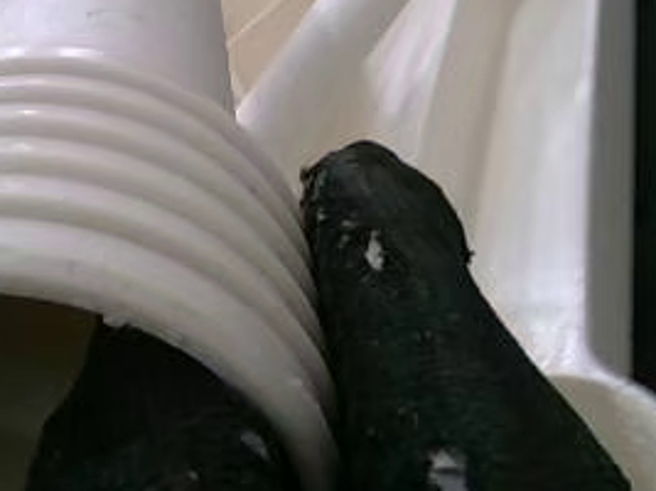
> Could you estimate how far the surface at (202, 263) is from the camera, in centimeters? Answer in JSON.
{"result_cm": 6.6}
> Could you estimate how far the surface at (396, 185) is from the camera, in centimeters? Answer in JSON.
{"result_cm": 8.4}
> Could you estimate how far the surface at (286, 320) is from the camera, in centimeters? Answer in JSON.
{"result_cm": 6.9}
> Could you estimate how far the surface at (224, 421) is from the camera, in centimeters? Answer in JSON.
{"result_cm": 6.2}
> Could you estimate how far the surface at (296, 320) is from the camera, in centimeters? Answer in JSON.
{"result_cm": 7.1}
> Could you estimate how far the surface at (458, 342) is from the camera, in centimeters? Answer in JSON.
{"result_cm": 6.8}
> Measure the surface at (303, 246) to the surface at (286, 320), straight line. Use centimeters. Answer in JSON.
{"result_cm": 1.4}
